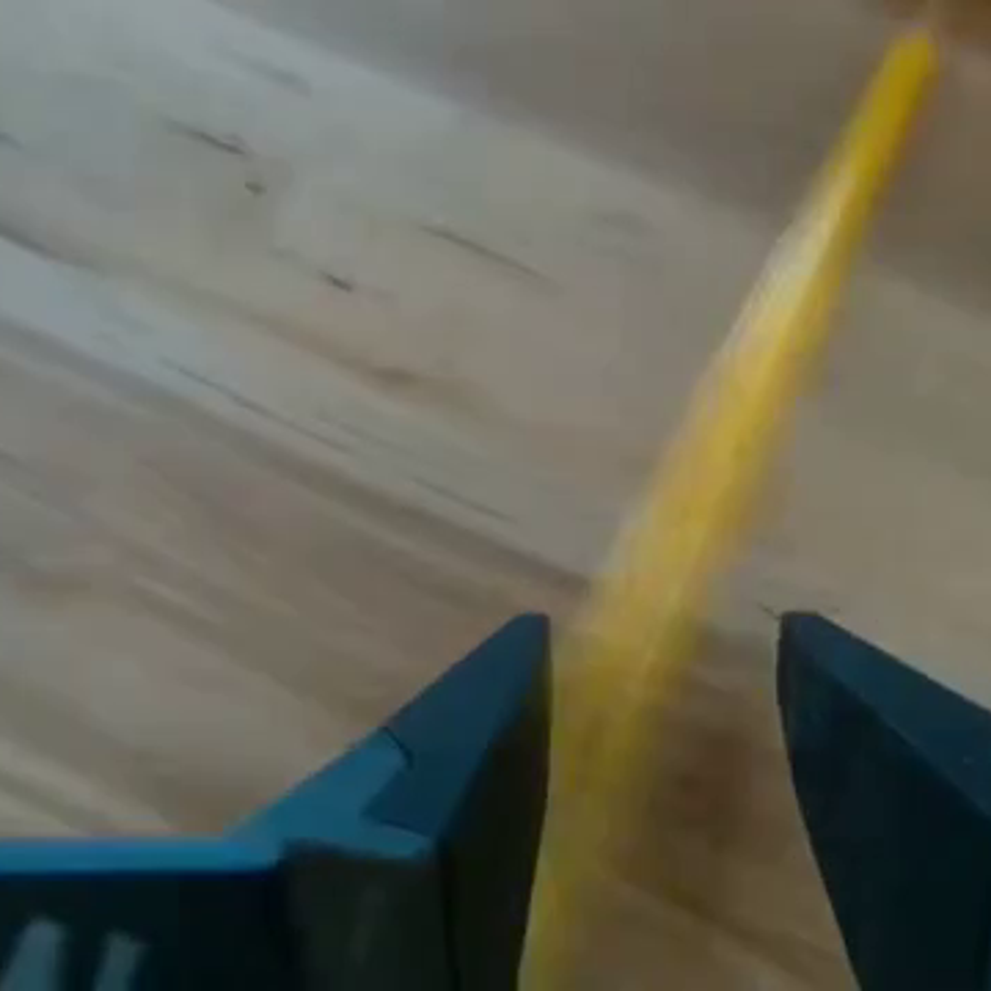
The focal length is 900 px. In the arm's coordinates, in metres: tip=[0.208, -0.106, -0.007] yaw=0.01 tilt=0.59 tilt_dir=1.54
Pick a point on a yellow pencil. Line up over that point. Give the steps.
Yellow pencil: at (626, 645)
Going straight down, the gripper lands at: (669, 654)
Gap right in the image ≈ -0.006 m
Gap up in the image ≈ 0.001 m
Image right, in the arm's axes = (cos(yaw), sin(yaw)) = (cos(0.01), sin(0.01)) = (1.000, 0.010)
Image up, in the arm's axes = (-sin(yaw), cos(yaw)) = (-0.010, 1.000)
Move = gap right × image right + gap up × image up = -0.006 × (1.000, 0.010) + 0.001 × (-0.010, 1.000) = (-0.006, 0.001) m
Target = tip + move = (0.208, -0.106) + (-0.006, 0.001) = (0.202, -0.105) m
Distance to move = √((-0.006)² + 0.001²) = 0.006 m
Lined up before moving (within 0.02 m)? 0.006 < 0.02, so yes
